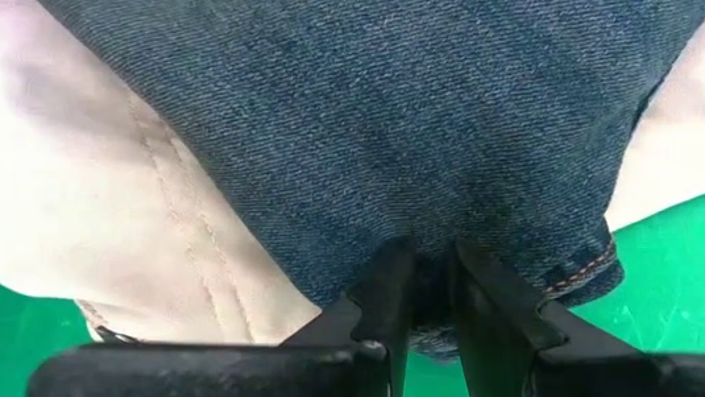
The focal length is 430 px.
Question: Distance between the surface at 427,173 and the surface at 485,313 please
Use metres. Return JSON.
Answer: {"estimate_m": 0.040}

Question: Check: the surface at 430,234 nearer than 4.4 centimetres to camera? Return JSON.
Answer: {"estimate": false}

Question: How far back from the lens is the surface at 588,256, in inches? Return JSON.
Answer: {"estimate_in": 4.1}

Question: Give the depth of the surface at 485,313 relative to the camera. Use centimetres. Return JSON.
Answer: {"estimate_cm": 7.3}

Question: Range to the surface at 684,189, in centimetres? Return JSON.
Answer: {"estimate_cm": 11.9}

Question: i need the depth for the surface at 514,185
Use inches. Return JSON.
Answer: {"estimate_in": 4.0}

